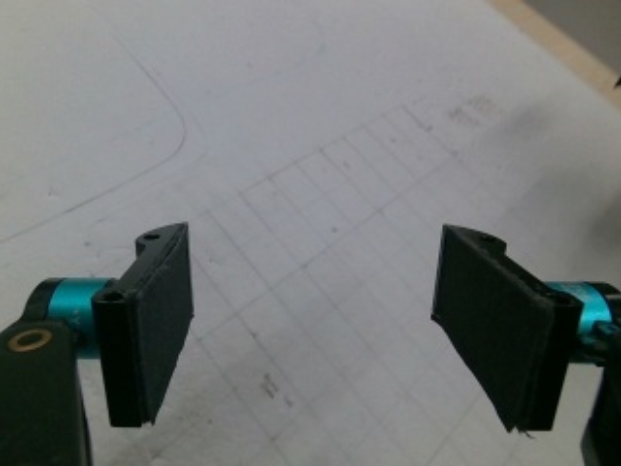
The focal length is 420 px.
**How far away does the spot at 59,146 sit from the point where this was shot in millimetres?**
about 187 millimeters

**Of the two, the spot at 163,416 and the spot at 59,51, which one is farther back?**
the spot at 59,51

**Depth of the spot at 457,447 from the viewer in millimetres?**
about 182 millimeters

